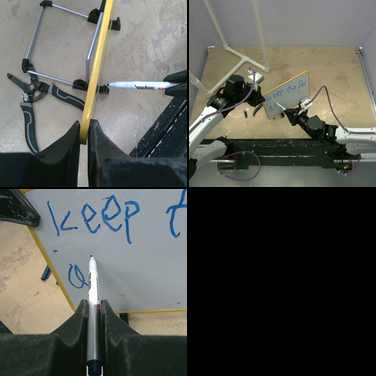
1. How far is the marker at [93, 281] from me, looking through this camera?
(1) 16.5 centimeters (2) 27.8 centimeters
1
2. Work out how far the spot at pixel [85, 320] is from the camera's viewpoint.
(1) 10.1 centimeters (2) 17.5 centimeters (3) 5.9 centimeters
1
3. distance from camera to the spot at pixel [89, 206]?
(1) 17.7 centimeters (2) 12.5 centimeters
1
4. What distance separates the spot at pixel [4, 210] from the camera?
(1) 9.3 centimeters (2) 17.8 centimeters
2
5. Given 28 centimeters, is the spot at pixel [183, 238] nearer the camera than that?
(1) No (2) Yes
2
